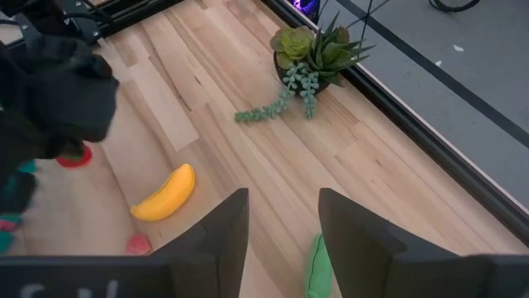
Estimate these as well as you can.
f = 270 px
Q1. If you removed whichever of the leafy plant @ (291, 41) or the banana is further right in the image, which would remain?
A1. the banana

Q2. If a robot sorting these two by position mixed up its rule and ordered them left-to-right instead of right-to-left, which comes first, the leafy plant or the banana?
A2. the banana

